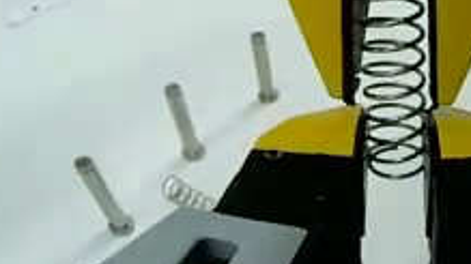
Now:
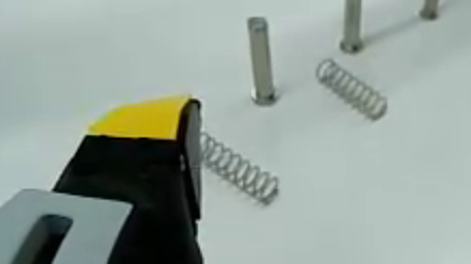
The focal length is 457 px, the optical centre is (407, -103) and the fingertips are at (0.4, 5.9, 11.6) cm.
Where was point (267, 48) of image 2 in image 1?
[103, 183]
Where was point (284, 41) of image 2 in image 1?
[129, 162]
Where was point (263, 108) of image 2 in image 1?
[122, 238]
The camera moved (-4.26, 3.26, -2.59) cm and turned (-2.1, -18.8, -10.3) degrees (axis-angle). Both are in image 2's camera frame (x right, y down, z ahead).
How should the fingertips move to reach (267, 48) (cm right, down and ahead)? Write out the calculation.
In image 1: (103, 183)
Lens distortion: too large to triangulate
Depth by eye ≈ 24.2 cm
Right of the camera ≈ -8.0 cm
Down from the camera ≈ 8.6 cm
From the fingertips = (right, down, depth) − fingertips = (-8.0, 8.6, 24.2) − (0.4, 5.9, 11.6) = (-8.4, 2.7, 12.6) cm
Would the fingertips close on that exact spot? no
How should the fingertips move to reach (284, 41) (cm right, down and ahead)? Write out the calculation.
In image 1: (129, 162)
Lens distortion: too large to triangulate
Depth by eye ≈ 31.7 cm
Right of the camera ≈ -9.0 cm
Down from the camera ≈ 10.7 cm
From the fingertips = (right, down, depth) − fingertips = (-9.0, 10.7, 31.7) − (0.4, 5.9, 11.6) = (-9.4, 4.8, 20.1) cm
Would the fingertips close on that exact spot? no
